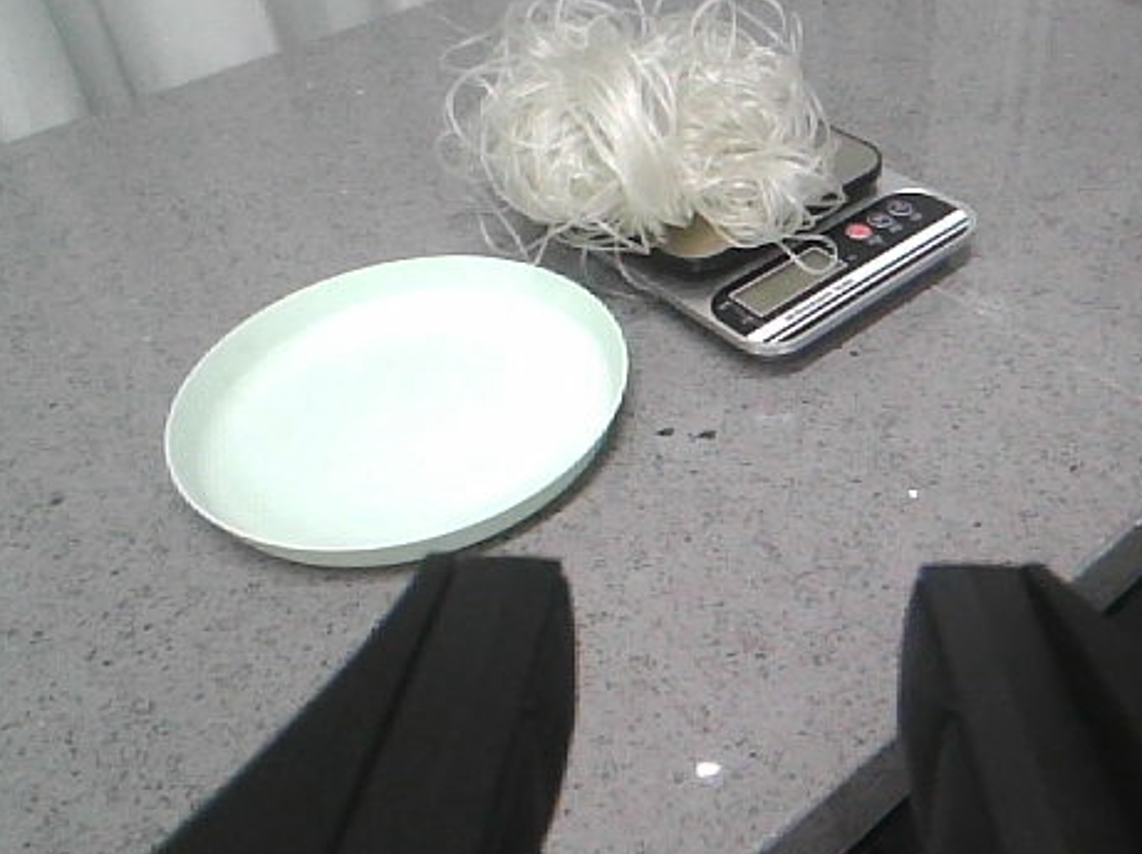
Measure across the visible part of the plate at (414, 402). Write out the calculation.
Real size ≈ 17.9 cm
Opposite edges: (172, 471), (625, 352)
Size in pixels = sqrt((625 - 172)^2 + (471 - 352)^2) = 468 px
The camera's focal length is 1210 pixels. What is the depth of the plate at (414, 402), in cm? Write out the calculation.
Depth = focal length * real size / size in pixels = 1210 * 17.9 / 468 = 46.3 cm
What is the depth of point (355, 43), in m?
0.821
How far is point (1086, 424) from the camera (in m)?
0.491
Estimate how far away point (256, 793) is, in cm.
8.0
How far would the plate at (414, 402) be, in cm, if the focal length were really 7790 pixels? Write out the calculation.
Depth = focal length * real size / size in pixels = 7790 * 17.9 / 468 = 298.0 cm
